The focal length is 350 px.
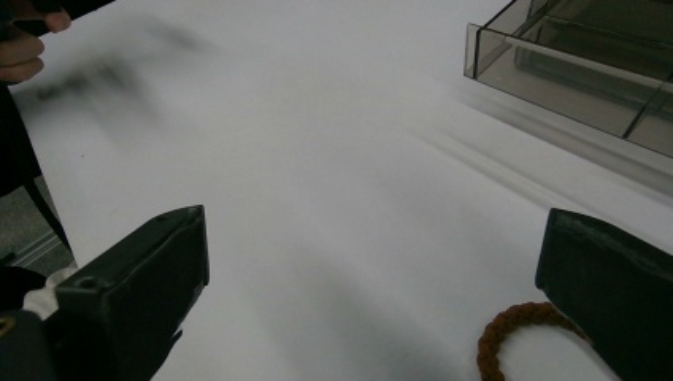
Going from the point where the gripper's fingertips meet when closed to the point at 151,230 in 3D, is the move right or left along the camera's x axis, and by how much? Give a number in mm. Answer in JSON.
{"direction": "left", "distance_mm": 46}

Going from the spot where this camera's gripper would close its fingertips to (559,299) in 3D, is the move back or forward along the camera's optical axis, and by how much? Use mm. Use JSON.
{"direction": "back", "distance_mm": 31}

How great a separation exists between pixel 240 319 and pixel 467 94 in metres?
0.19

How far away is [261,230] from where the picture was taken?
0.20 m

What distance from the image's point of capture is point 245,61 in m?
0.31

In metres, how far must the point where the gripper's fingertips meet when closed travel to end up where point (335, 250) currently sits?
0.07

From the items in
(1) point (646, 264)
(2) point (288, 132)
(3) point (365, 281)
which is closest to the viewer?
(1) point (646, 264)

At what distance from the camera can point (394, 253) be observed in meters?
0.17

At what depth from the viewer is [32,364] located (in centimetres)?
4.5

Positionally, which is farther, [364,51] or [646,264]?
[364,51]

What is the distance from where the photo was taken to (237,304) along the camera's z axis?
0.17 metres

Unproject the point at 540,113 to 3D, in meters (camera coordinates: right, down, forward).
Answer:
(0.121, -0.045, 0.203)

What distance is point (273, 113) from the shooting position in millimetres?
259

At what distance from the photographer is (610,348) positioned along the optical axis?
0.229 feet

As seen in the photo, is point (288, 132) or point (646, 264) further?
point (288, 132)

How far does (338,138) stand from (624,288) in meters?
0.18

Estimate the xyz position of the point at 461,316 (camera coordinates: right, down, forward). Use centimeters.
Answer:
(5.4, 5.5, 14.8)

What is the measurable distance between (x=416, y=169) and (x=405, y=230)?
0.134ft

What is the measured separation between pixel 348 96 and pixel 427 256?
0.14 meters

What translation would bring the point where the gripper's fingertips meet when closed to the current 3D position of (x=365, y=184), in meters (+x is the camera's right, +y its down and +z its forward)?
(0.009, -0.010, 0.089)

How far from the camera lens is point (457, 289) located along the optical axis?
0.15 metres

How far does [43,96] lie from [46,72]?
5.8 centimetres

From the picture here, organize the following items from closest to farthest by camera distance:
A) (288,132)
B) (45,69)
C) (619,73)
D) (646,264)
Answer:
(646,264)
(619,73)
(288,132)
(45,69)

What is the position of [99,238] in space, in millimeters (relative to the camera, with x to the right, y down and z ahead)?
(-153, 31, 221)

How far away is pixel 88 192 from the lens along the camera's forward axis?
0.25 meters

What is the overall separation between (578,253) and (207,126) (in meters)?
0.25

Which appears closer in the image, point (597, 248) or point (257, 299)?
point (597, 248)
